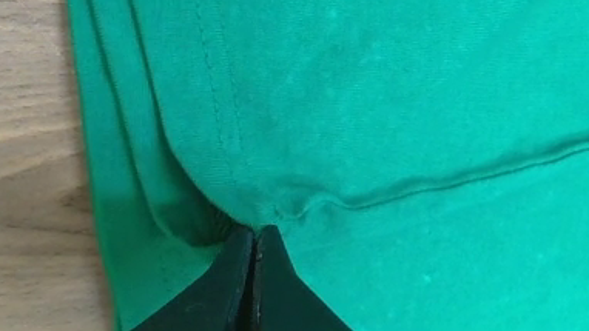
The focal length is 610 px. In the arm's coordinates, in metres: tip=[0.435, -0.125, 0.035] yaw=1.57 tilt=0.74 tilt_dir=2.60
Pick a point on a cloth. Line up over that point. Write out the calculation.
Cloth: pixel (440, 31)
Where the gripper would land: (238, 212)
Offset right in the picture ≈ 0.065 m
Offset up in the picture ≈ 0.046 m
Picture right, in the arm's axes = (cos(yaw), sin(yaw)) = (cos(1.57), sin(1.57)) = (0.001, 1.000)
Picture up, in the arm's axes = (-sin(yaw), cos(yaw)) = (-1.000, 0.001)
Move = offset right · picture right + offset up · picture up = 0.065 · (0.001, 1.000) + 0.046 · (-1.000, 0.001) = (-0.046, 0.065) m
New position = tip + move = (0.435, -0.125) + (-0.046, 0.065) = (0.389, -0.060) m
Length of the move = √((-0.046)² + 0.065²) = 0.080 m
Lined up already (within 0.02 m)? 0.080 ≥ 0.02, so no
